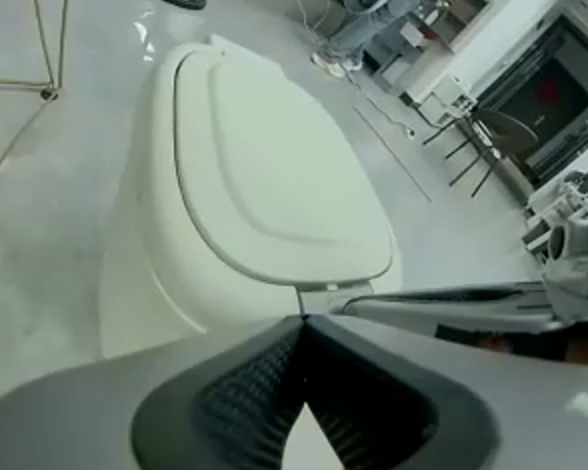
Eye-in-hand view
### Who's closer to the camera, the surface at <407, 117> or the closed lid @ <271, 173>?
The closed lid @ <271, 173>

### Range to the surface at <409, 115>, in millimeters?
2482 millimeters

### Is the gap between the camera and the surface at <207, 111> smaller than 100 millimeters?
No

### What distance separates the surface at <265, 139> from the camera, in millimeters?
215 millimeters

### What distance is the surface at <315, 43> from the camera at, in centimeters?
207.1 centimeters

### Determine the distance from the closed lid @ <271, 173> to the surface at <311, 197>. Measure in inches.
1.4 inches

